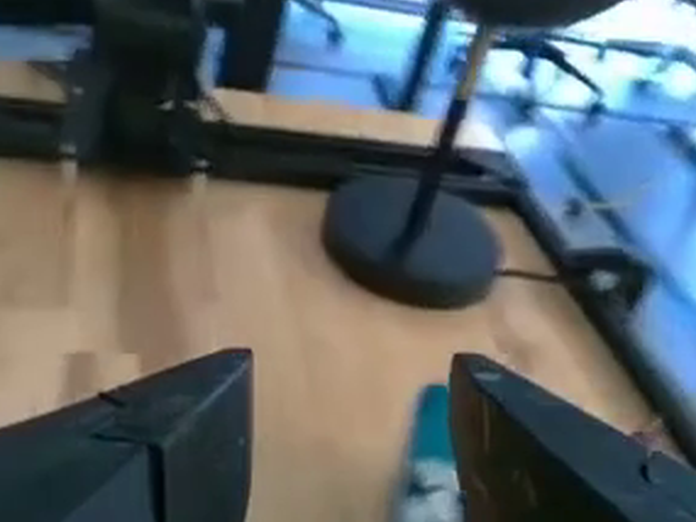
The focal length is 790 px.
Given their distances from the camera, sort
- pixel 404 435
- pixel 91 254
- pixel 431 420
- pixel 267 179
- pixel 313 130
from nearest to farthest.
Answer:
pixel 431 420
pixel 404 435
pixel 91 254
pixel 267 179
pixel 313 130

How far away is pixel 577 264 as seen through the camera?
68.1 cm

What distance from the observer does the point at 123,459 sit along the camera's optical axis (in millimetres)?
64

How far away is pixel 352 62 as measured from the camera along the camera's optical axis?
311.3 centimetres

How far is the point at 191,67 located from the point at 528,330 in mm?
336

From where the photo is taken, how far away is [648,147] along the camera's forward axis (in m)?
3.403

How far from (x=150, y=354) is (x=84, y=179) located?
0.206 metres

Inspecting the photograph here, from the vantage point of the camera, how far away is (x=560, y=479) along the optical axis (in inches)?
2.94

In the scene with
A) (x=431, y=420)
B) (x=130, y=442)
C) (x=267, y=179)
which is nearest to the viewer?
(x=130, y=442)

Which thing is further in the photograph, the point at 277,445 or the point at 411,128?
the point at 411,128

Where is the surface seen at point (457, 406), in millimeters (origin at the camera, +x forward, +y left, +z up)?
(102, -14, -18)

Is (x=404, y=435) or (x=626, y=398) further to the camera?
(x=626, y=398)

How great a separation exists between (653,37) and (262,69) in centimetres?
317.4

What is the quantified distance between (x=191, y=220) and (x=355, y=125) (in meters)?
0.264

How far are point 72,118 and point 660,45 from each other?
3.585 meters

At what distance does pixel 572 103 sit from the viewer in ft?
11.775

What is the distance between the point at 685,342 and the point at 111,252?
2.065 m

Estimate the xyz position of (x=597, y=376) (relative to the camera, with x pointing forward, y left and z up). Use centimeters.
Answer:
(60.1, -18.2, -8.5)

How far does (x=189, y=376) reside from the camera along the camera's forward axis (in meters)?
0.094

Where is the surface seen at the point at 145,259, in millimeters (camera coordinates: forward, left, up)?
(569, 148, 1)

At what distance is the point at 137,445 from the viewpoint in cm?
6.9

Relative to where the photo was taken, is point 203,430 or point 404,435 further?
point 404,435

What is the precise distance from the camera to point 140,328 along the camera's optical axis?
0.511 m
